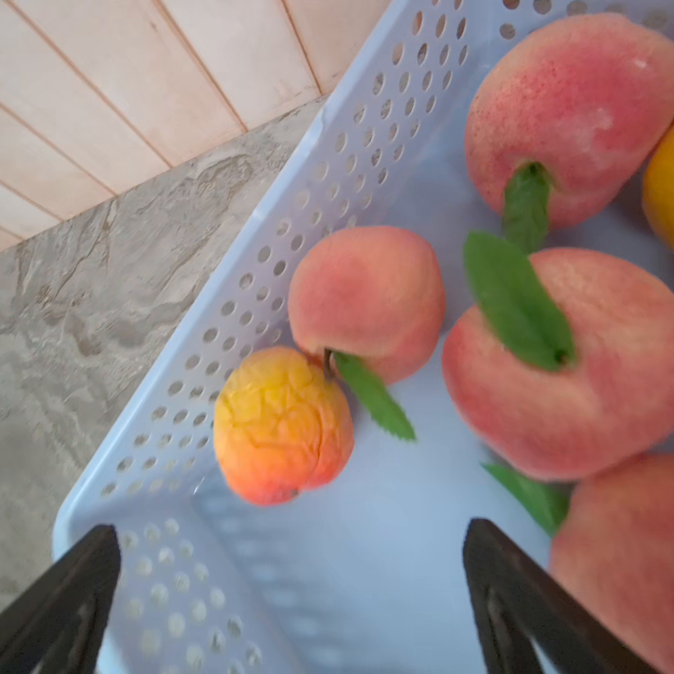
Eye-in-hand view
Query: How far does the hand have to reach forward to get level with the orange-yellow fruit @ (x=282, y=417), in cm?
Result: 6.7
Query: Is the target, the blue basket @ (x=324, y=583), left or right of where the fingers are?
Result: right
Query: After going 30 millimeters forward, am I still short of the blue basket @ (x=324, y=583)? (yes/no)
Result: Yes
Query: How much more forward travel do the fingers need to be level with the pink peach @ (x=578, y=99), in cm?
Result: 8.9
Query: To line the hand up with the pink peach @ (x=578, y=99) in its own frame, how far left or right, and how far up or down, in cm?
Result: right 10.0; up 9.7
